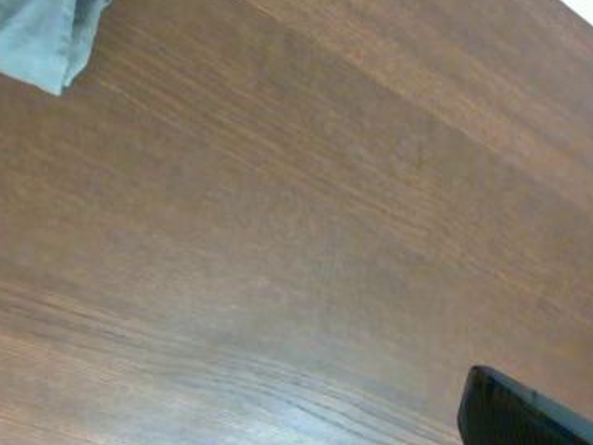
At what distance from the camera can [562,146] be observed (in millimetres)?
534

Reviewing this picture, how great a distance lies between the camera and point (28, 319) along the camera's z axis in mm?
340

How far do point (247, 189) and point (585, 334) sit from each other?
1.280 ft

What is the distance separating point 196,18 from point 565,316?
1.472 ft

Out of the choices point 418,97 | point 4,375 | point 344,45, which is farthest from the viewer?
point 418,97

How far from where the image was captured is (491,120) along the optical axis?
1.619 ft

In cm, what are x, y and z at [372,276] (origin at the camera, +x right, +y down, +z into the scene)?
(6.0, 4.5, 46.0)

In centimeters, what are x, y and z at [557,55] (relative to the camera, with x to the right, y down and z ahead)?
(23.0, -15.1, 51.6)

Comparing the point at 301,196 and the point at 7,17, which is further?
the point at 301,196

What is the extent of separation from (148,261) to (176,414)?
0.121m

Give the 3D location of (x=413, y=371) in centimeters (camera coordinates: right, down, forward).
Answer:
(9.9, 13.0, 49.2)

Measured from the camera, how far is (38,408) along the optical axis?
35.1 cm

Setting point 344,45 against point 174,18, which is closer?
point 174,18

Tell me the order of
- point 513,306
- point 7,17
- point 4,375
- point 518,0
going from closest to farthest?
point 7,17 → point 4,375 → point 518,0 → point 513,306

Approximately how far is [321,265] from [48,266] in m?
0.209

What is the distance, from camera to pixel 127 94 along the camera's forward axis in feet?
1.153

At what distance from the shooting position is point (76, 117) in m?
0.338

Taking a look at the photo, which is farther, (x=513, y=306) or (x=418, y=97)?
(x=513, y=306)

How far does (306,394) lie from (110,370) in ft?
0.534

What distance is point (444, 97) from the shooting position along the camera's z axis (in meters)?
0.468

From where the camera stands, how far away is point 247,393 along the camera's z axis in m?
0.422

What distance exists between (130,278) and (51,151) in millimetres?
104

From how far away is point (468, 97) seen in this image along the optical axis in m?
0.480
